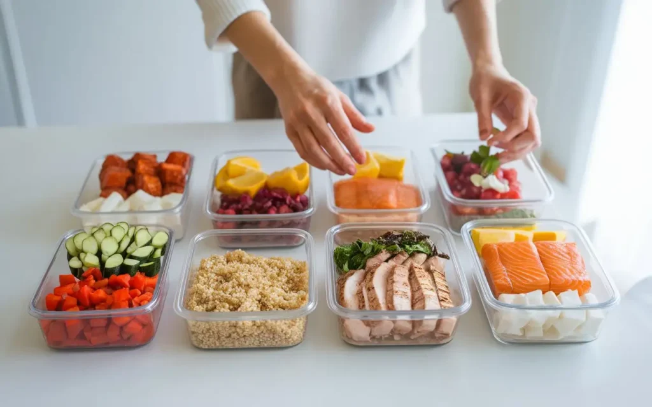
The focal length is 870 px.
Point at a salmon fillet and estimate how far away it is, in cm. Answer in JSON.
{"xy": [564, 266], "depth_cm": 107.9}
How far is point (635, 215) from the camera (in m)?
1.410
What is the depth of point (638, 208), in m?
1.417
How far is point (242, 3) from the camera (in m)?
1.233
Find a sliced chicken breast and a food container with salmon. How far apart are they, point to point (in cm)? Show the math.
Sliced chicken breast: at (379, 297), depth: about 103.3 cm
Food container with salmon: at (538, 280), depth: about 105.8 cm
Offset across the image: about 19.6 cm
Depth offset = 105.8 - 103.3 = 2.5 cm
Distance = sqrt(offset across the image^2 + depth offset^2) = sqrt(19.6^2 + 2.5^2) = 19.8 cm
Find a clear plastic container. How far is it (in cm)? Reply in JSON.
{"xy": [532, 312], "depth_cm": 102.4}
